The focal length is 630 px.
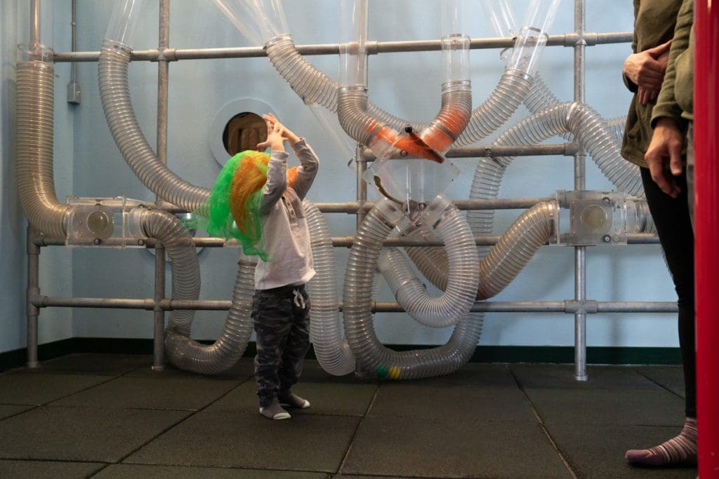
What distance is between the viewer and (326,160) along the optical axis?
11.2ft

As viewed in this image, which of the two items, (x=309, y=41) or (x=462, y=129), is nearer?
(x=462, y=129)

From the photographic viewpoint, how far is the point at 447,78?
2645 mm

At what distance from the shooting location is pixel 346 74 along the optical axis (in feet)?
8.82

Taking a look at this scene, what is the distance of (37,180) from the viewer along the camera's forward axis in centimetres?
301

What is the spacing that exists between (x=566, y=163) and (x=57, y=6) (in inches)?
114

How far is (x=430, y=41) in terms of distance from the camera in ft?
9.29

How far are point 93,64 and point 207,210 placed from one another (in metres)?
1.80

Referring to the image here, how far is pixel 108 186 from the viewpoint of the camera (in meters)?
3.56

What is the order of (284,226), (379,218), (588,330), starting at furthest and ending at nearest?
(588,330), (379,218), (284,226)

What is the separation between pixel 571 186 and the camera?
10.7ft

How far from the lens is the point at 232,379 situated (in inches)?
112

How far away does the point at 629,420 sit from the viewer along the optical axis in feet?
6.95

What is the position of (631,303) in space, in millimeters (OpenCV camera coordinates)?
(1201, 282, 2777)

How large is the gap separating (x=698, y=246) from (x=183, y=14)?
328 cm

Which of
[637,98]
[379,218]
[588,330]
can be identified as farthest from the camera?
[588,330]

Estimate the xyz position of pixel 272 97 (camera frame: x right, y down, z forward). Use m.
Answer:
(-0.48, -0.78, 3.46)

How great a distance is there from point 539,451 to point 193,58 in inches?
93.3

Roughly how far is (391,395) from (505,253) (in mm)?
772

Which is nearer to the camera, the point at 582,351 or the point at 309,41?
the point at 582,351

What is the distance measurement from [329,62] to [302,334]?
169cm

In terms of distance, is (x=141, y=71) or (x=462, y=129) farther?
(x=141, y=71)

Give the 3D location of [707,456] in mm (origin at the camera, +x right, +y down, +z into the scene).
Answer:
(456, 284, 825)
